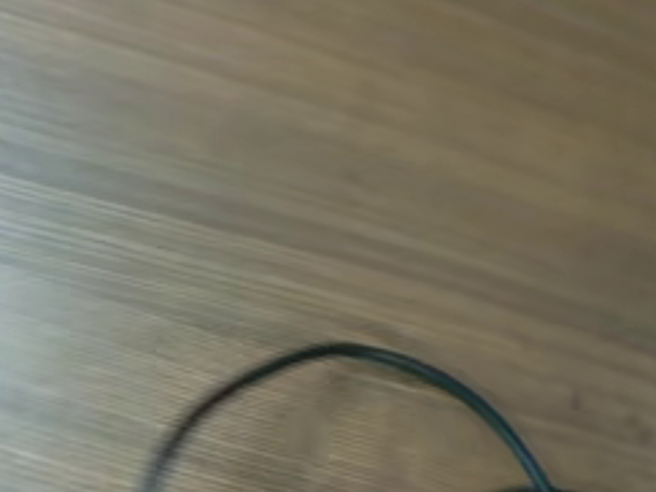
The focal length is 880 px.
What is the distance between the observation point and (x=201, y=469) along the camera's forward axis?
339 mm

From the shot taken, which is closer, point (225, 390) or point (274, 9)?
point (225, 390)

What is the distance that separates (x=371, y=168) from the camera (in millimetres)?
384

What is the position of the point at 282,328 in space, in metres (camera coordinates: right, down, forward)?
(-0.018, 0.034, 0.359)

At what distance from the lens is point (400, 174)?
1.264 feet

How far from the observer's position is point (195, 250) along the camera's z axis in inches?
14.34

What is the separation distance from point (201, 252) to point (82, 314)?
0.170 feet

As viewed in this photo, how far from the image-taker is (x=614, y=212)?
0.394 m

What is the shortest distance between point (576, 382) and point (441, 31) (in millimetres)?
172

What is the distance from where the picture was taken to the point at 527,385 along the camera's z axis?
0.365 m

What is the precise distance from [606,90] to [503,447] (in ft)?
0.584

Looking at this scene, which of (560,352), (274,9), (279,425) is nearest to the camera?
(279,425)

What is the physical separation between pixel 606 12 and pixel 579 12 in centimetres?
1.5

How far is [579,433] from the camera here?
1.186 ft

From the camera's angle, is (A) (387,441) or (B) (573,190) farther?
(B) (573,190)

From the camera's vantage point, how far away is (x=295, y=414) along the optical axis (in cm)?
35.0

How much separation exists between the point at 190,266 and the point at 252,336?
0.038 meters

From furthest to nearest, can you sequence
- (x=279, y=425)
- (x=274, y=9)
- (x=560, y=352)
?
(x=274, y=9) → (x=560, y=352) → (x=279, y=425)

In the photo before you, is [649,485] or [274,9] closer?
[649,485]

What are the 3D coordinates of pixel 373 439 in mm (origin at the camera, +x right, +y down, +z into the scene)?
(19, 78, 350)

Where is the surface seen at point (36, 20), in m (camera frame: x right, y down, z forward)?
(-0.120, -0.093, 0.384)

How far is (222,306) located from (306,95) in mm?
101

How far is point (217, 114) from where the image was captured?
15.05 inches
